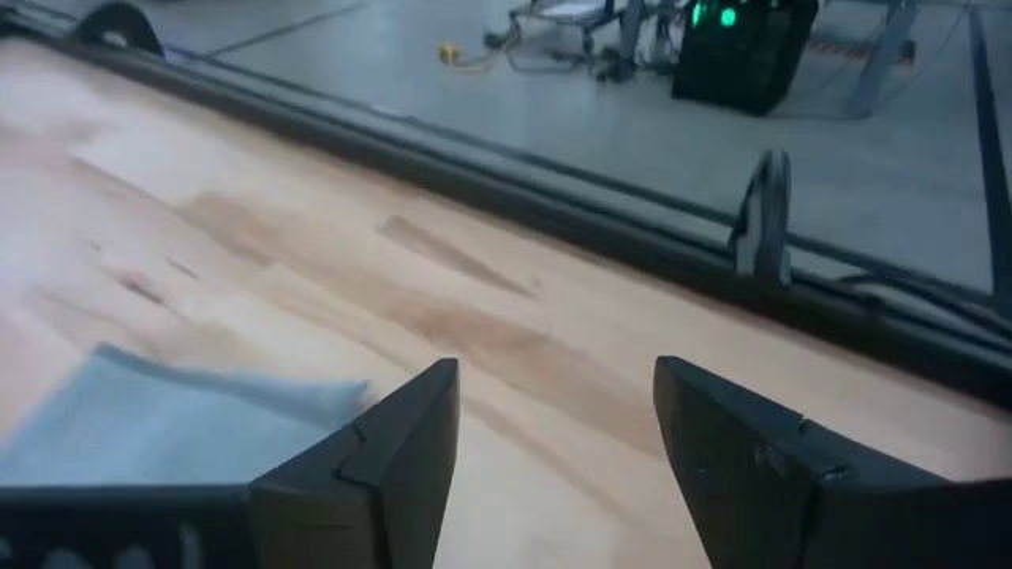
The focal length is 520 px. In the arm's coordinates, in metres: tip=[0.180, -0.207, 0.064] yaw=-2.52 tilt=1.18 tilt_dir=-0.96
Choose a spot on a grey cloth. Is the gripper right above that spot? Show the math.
Grey cloth: at (146, 424)
Spot straight below the gripper: (530, 536)
Offset right in the image ≈ -0.137 m
Offset up in the image ≈ 0.032 m
Image right, in the arm's axes = (cos(yaw), sin(yaw)) = (cos(-2.52), sin(-2.52)) = (-0.813, -0.582)
Image up, in the arm's axes = (-sin(yaw), cos(yaw)) = (0.582, -0.813)
Move = offset right · image right + offset up · image up = -0.137 · (-0.813, -0.582) + 0.032 · (0.582, -0.813) = (0.130, 0.054) m
Target = tip + move = (0.180, -0.207) + (0.130, 0.054) = (0.310, -0.153) m
Length of the move = √(0.130² + 0.054²) = 0.141 m
Lined up (within 0.02 m)? 0.141 ≥ 0.02, so no
